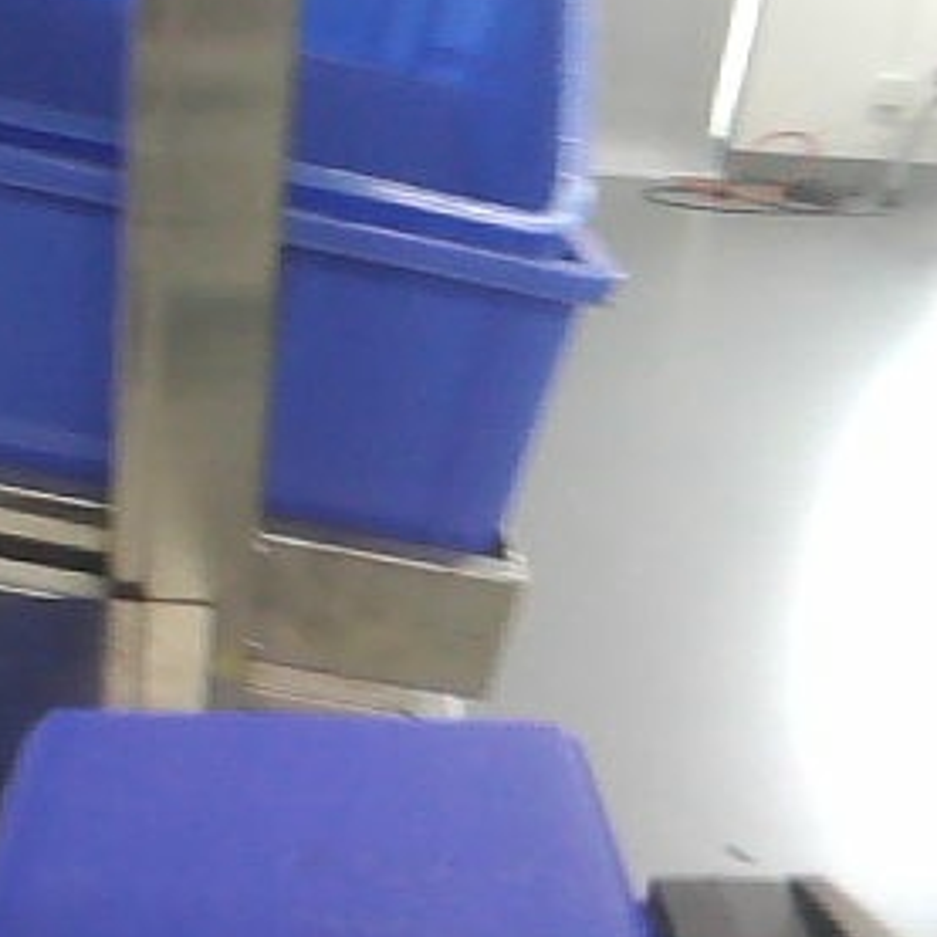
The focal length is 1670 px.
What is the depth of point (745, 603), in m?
2.38
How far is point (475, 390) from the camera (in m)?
0.76
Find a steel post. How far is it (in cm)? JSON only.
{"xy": [214, 228], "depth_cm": 65.3}
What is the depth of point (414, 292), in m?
0.73
